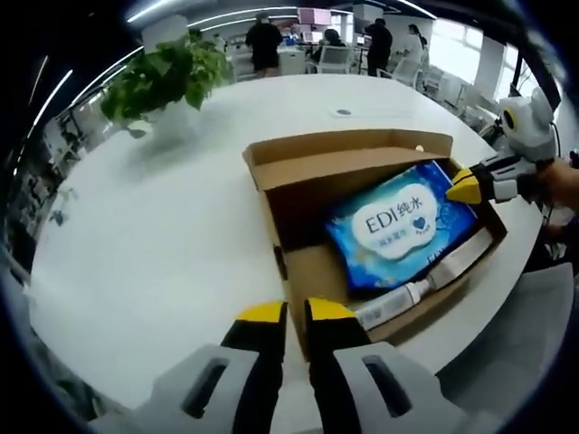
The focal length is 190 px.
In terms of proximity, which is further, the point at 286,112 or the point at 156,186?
the point at 286,112

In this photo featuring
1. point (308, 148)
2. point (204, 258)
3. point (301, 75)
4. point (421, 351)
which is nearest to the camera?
point (421, 351)

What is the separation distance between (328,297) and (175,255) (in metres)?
0.221

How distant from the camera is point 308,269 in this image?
0.221 m

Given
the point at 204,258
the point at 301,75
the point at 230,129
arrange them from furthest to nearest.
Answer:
the point at 301,75, the point at 230,129, the point at 204,258

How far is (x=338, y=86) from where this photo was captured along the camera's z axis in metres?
0.674

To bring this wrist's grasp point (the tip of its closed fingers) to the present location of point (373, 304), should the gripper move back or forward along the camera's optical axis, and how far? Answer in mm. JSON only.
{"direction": "forward", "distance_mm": 43}

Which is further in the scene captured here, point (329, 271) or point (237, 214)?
point (237, 214)

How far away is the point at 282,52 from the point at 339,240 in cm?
309.2

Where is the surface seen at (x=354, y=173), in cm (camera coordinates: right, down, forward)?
(6.3, -4.6, 19.8)

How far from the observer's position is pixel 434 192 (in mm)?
187

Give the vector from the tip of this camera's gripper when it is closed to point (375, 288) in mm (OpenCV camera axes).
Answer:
(85, 26, 52)

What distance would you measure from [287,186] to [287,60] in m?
3.056

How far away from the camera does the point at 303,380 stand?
0.146 m

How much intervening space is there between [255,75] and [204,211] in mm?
2969

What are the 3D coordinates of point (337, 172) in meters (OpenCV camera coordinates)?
(0.044, -0.046, 0.195)

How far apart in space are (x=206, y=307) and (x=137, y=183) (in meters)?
0.369

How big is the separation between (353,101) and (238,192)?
1.710ft

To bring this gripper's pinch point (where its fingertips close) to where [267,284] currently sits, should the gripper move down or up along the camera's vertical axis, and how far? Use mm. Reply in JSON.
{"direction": "down", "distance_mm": 31}

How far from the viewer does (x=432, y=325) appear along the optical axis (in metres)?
0.165

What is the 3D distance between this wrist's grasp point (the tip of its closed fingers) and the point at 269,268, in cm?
10.8

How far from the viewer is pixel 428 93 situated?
9.849ft

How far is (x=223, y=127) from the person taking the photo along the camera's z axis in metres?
0.458

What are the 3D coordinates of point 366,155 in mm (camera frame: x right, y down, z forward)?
(110, -94, 274)

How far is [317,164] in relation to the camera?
0.811 feet

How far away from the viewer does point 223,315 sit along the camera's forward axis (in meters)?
0.192

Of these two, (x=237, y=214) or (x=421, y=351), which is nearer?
(x=421, y=351)
